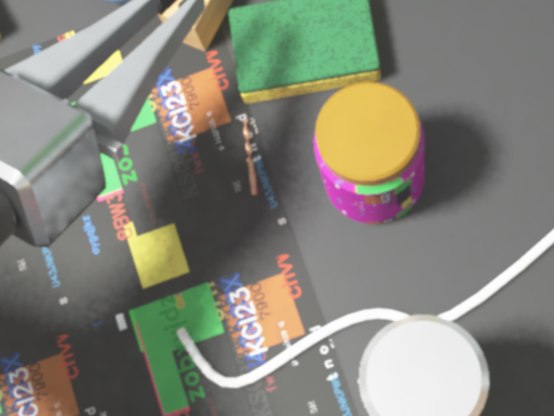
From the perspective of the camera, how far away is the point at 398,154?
0.589 meters

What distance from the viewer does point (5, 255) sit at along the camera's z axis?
0.706 metres

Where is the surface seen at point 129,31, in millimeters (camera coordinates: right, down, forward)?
(-84, -101, 599)

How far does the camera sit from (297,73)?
68.7 centimetres

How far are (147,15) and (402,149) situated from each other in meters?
0.167

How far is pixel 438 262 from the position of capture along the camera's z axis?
665 millimetres

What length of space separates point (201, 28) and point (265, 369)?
0.231 metres

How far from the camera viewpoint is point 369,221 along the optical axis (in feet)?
2.187

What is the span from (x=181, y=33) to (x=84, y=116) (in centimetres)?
10.4

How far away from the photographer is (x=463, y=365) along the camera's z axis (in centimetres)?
52.6

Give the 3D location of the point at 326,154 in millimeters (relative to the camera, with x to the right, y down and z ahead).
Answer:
(28, -31, 595)

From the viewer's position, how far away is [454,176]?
2.228ft

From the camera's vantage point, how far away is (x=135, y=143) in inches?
28.15
